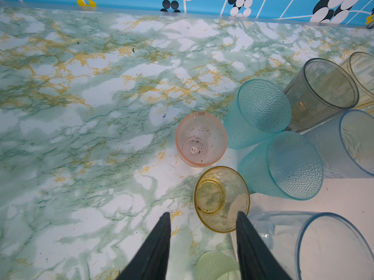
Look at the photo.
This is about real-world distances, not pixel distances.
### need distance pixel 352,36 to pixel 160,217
Roughly 77.2 cm

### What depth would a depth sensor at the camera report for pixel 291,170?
Roughly 18.2 cm

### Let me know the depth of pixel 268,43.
Roughly 39.5 cm

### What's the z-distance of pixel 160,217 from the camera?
Roughly 9.1 cm

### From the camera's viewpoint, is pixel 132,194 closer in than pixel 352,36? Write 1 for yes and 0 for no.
1

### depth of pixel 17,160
Roughly 26.2 cm

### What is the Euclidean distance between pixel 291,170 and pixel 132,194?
Roughly 23.1 cm

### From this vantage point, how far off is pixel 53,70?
Roughly 30.6 cm

